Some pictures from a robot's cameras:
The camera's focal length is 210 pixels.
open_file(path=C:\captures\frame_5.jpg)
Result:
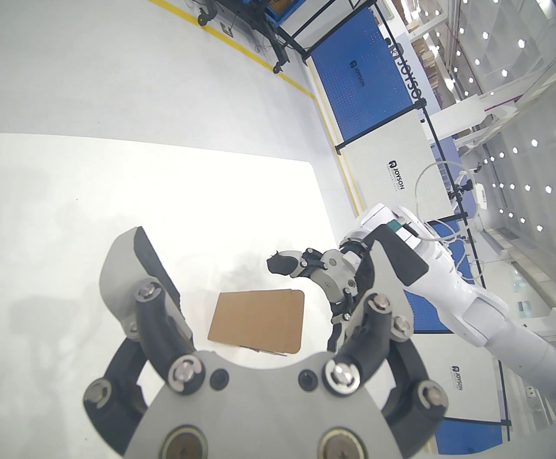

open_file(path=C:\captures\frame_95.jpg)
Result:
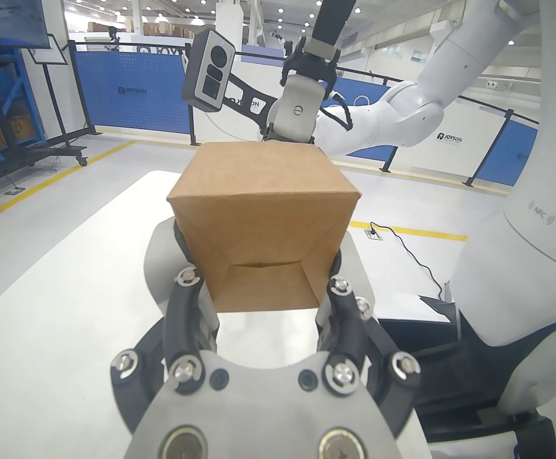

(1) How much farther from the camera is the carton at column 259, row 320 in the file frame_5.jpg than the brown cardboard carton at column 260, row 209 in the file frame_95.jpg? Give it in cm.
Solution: 19.0
